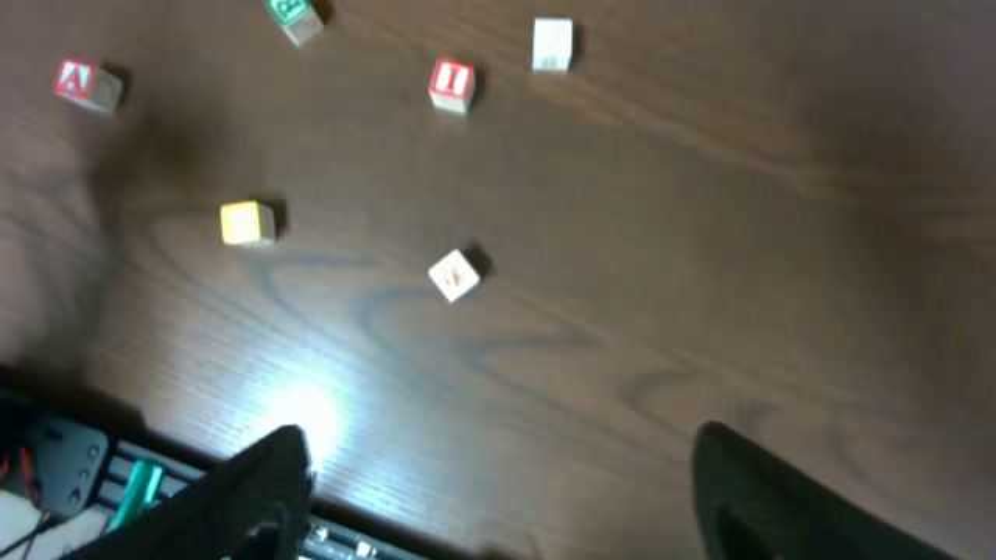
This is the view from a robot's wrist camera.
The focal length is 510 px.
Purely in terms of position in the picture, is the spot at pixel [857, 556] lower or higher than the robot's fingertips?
lower
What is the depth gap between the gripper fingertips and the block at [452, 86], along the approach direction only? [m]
0.36 m
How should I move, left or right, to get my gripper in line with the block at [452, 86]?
left
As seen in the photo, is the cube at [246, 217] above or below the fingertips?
above
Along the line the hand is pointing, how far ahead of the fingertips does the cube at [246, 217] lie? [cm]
31 cm
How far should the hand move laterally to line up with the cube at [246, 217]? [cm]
left: 20 cm
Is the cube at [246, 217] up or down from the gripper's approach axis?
down
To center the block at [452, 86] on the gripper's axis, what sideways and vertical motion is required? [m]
left: 0.04 m / up: 0.04 m
